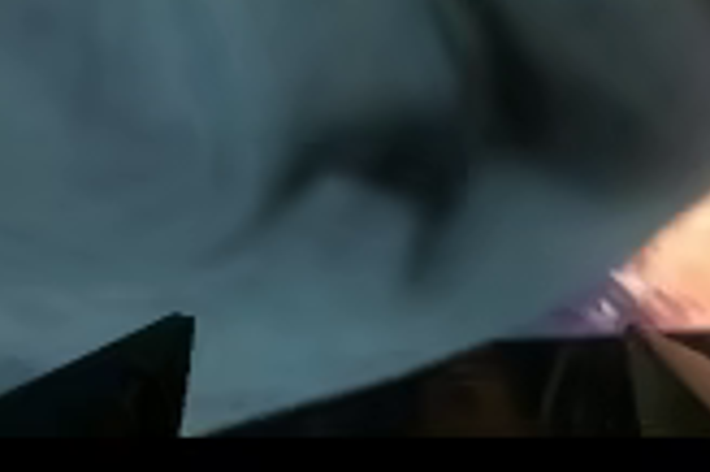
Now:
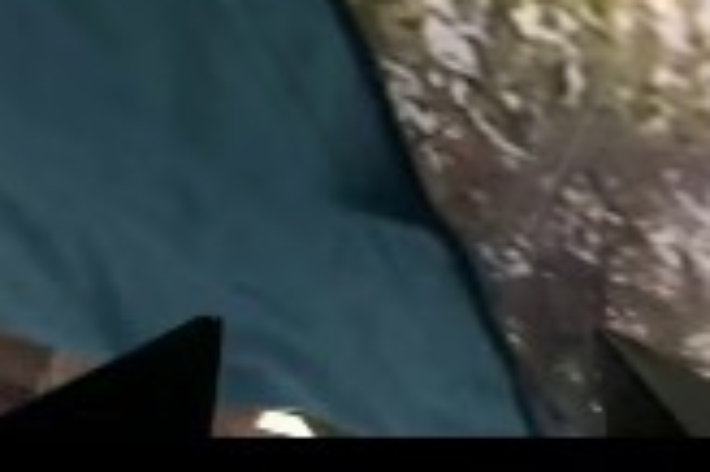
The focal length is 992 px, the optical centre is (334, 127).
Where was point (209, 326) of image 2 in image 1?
on the gripper
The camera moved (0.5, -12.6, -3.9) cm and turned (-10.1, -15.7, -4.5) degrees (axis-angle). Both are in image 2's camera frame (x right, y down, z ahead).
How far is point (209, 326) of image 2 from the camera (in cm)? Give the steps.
Match in image 1: it moves with the camera, so can't triangulate
Depth: about 15.8 cm
